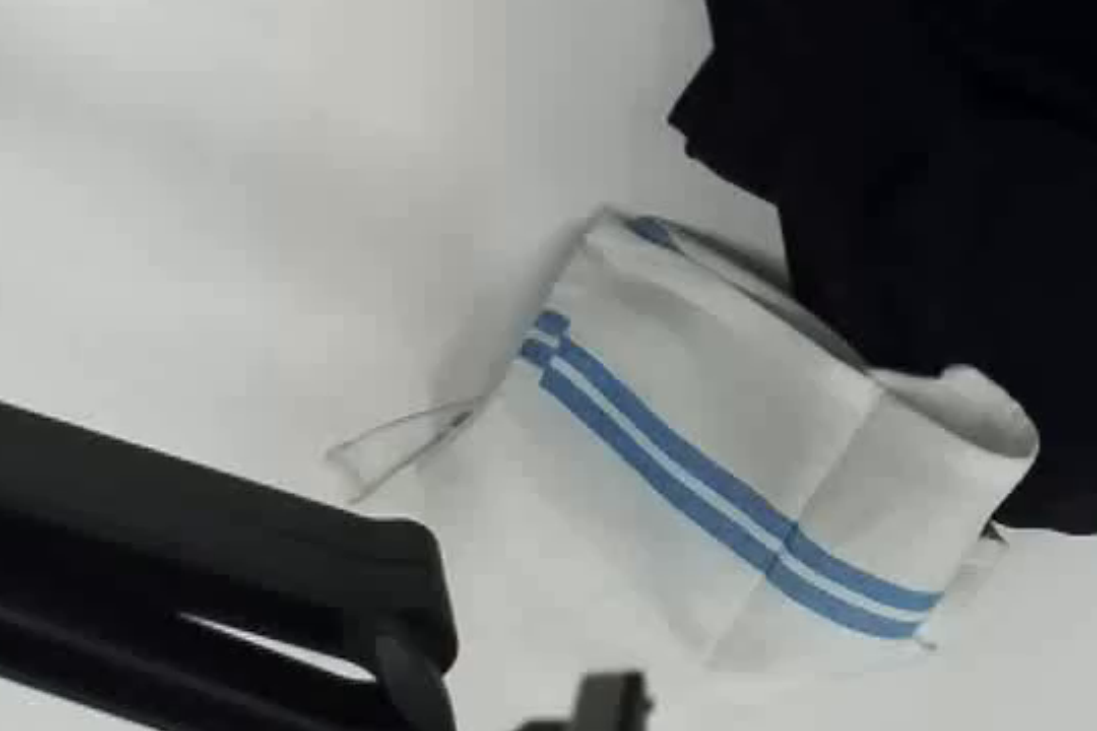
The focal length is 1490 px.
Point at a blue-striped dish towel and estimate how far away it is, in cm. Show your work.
Location: (746, 459)
Endpoints: (493, 394), (941, 611)
Size in the image = sqrt((941 - 493)**2 + (611 - 394)**2) = 498 px
Actual size ~ 18.5 cm
Depth = focal length * actual size / size in the image = 1490 * 18.5 / 498 = 55.4 cm
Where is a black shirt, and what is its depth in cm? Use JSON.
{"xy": [1051, 155], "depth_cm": 54.2}
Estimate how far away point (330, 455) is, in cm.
59.6
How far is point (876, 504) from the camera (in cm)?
56.4
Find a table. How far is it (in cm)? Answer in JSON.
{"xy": [175, 133], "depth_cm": 53.3}
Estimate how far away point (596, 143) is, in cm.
57.0
